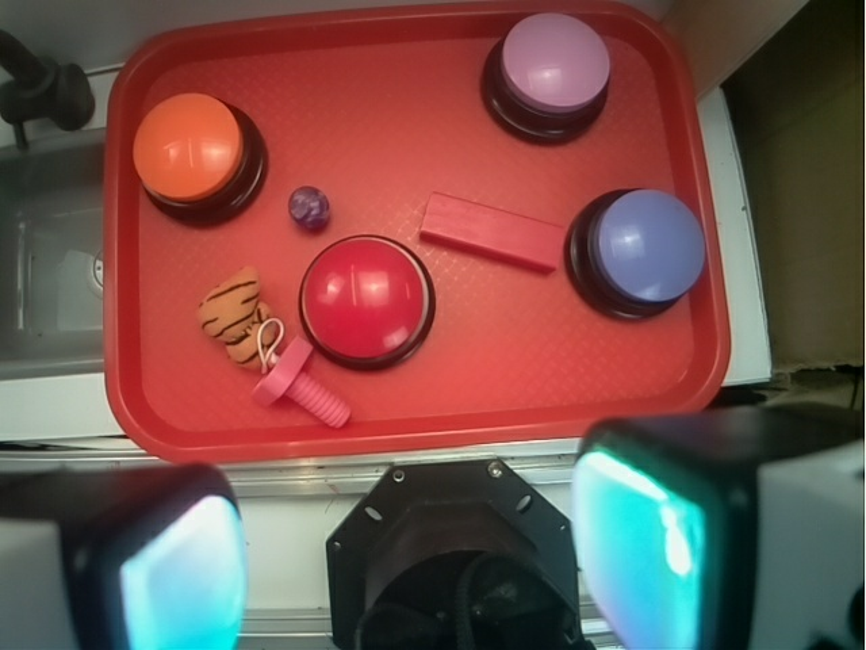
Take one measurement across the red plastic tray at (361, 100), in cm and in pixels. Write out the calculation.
Actual size ≈ 40.9 cm
Opposite edges: (106, 251), (710, 205)
Apparent size = √((710 - 106)² + (251 - 205)²) = 606 px
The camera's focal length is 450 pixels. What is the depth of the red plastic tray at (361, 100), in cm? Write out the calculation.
Depth = focal length · actual size / apparent size = 450 · 40.9 / 606 = 30.4 cm
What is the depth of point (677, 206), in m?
0.28
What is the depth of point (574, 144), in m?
0.30
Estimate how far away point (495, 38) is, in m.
0.31
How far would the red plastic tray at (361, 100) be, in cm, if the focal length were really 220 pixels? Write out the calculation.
Depth = focal length · actual size / apparent size = 220 · 40.9 / 606 = 14.8 cm
